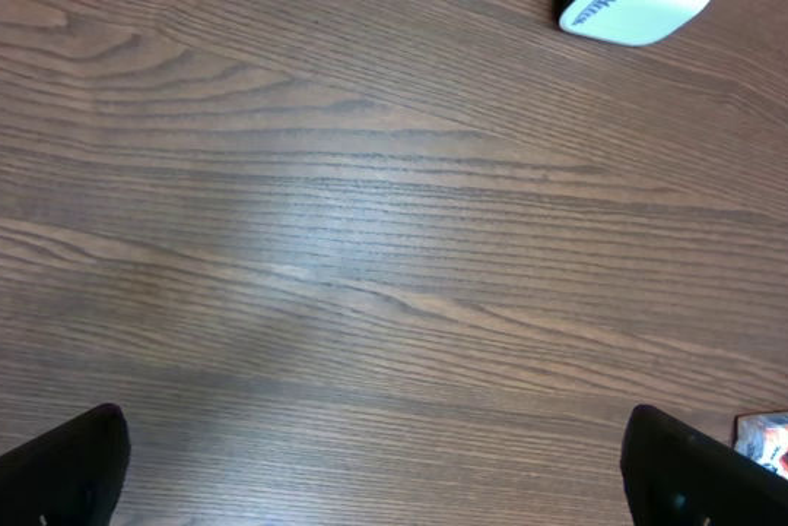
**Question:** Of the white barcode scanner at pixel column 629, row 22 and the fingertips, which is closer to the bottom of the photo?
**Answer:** the fingertips

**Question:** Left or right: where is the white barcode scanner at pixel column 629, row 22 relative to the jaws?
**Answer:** right

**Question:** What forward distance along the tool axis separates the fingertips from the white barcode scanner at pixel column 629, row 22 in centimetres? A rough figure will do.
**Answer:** 30 cm

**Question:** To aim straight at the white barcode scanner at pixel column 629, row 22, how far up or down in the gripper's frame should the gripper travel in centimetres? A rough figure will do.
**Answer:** up 8 cm

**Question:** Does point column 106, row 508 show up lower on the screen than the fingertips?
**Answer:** yes

